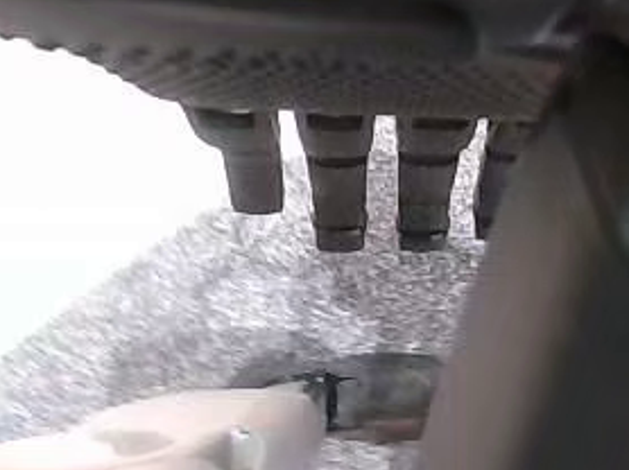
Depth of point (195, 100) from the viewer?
~93 mm
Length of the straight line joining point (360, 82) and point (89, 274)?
~515 mm
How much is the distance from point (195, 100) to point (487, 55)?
~42 mm
